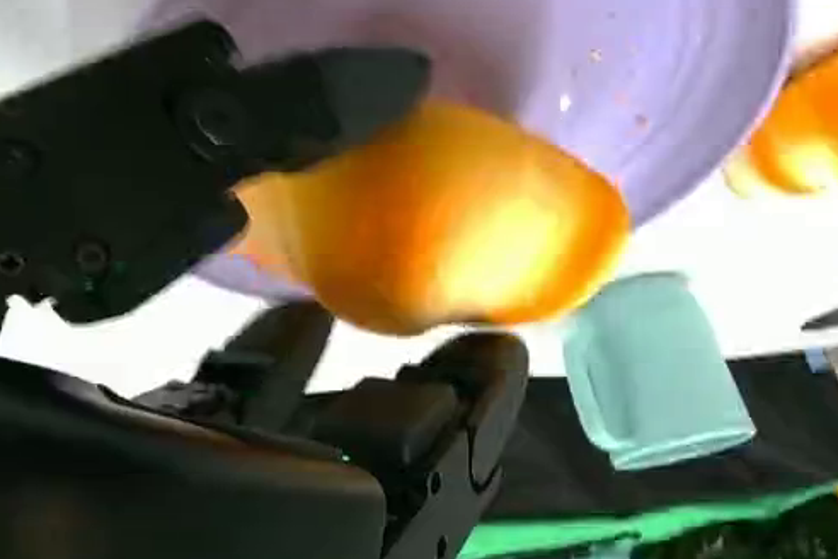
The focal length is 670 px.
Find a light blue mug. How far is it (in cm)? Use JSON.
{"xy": [656, 394], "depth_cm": 34.9}
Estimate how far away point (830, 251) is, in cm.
39.1
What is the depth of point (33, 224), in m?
0.068
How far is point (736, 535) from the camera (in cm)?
418.9
